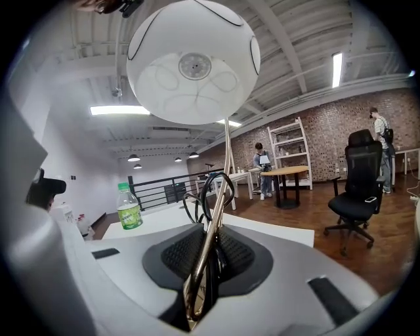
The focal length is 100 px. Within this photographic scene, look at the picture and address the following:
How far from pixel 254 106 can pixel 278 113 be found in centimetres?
103.5

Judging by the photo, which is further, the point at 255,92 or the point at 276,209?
the point at 255,92

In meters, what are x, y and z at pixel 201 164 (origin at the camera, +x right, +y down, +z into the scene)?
(-0.662, -0.388, 6.630)

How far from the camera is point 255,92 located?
234.2cm

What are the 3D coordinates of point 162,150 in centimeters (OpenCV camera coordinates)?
(-290.3, -122.7, 559.6)

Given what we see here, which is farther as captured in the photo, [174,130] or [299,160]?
[174,130]

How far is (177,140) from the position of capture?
4929mm

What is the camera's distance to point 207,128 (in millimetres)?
3848

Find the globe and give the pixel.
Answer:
(193, 61)

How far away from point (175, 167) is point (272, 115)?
18.416 feet

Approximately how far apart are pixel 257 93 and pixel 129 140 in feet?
17.330

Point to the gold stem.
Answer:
(216, 223)

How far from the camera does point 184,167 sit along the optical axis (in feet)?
20.302

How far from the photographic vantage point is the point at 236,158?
4691mm

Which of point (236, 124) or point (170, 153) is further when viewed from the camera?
point (170, 153)

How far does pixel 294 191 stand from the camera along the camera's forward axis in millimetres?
2267

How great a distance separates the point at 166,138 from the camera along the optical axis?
15.146ft

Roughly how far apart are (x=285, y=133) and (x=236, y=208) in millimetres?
3002

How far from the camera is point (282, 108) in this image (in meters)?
2.589
